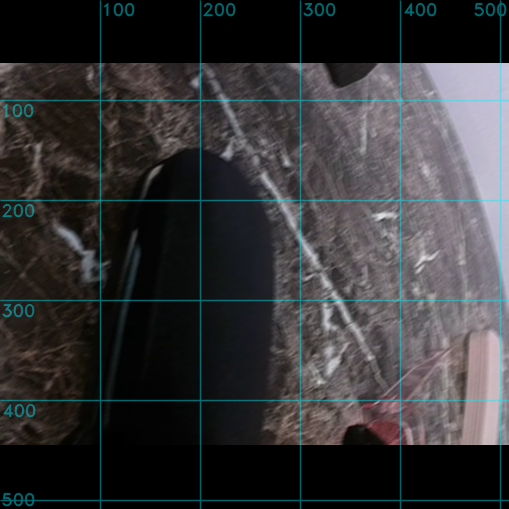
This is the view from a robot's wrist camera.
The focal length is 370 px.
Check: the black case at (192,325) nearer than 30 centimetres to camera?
yes

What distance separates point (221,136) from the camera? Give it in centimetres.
19.1

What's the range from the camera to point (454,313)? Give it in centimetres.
35.6

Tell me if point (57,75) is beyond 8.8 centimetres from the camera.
yes

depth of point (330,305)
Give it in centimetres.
21.7

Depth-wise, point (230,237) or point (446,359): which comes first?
point (230,237)

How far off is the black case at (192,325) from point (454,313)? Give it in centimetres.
34.2

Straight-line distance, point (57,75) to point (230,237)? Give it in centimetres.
10.9

